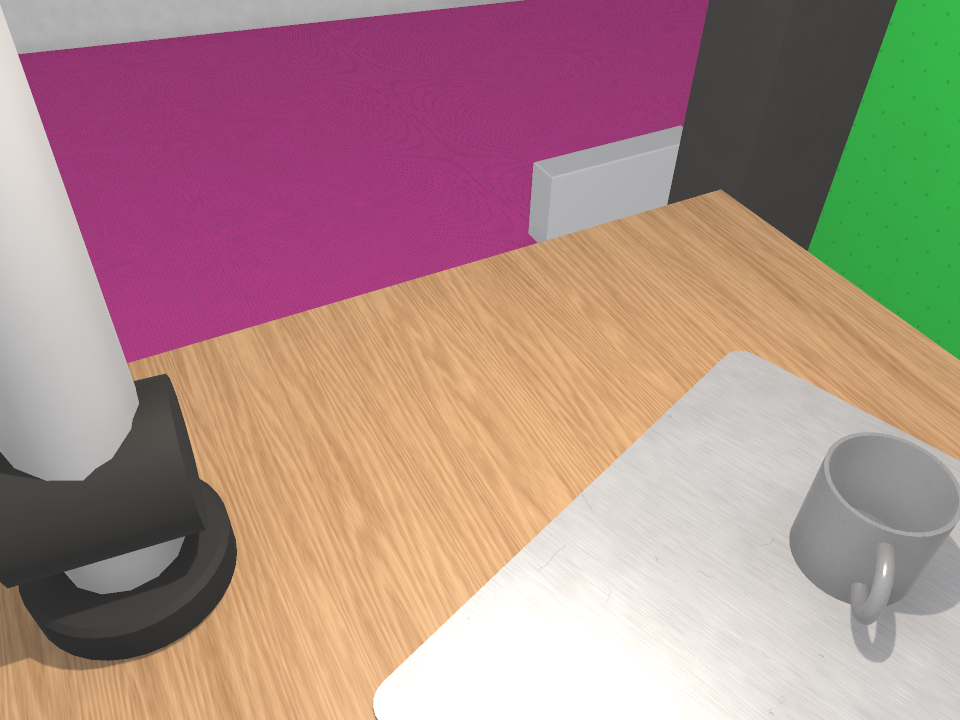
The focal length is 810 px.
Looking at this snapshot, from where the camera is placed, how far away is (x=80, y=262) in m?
0.388

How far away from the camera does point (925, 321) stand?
972mm

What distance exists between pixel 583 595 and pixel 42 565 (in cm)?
32.1

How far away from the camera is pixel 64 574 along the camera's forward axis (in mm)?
497

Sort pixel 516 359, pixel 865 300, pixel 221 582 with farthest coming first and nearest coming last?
pixel 865 300 > pixel 516 359 > pixel 221 582

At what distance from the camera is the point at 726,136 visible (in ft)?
4.893

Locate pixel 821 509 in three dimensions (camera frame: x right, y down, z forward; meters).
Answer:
(0.217, 0.095, 0.513)

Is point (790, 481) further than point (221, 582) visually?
Yes

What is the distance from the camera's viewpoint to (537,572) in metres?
0.543

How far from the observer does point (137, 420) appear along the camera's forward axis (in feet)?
1.447

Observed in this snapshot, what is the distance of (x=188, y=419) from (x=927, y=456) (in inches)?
21.04

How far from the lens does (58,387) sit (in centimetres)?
39.4

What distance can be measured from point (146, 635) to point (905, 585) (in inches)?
18.57

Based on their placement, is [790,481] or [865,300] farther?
[865,300]

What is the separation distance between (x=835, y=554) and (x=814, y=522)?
0.075ft

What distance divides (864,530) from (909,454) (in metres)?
0.080

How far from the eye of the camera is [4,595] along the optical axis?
1.721 ft

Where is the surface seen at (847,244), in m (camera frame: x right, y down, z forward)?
(0.474, -0.149, 1.041)

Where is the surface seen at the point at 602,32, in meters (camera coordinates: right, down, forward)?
(0.495, -1.323, 3.264)

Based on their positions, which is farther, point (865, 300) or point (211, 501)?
point (865, 300)

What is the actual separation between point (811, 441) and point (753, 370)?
85 mm

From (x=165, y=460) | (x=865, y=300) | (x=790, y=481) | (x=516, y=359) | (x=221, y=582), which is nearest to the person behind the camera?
(x=165, y=460)

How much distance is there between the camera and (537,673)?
1.610ft
